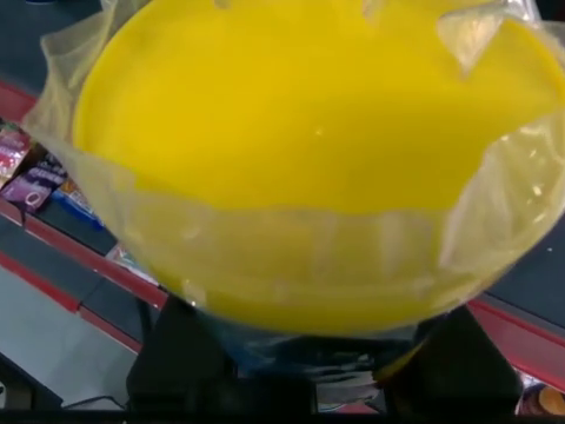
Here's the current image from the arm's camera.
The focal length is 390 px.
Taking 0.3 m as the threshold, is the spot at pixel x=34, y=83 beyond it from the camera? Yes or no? Yes
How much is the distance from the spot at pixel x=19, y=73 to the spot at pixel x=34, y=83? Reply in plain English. The distance of the spot at pixel x=19, y=73 from the spot at pixel x=34, y=83 is about 0.031 m.
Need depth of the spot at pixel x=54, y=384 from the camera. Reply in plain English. The distance between the camera and the spot at pixel x=54, y=384 comes out to 1.055 m.
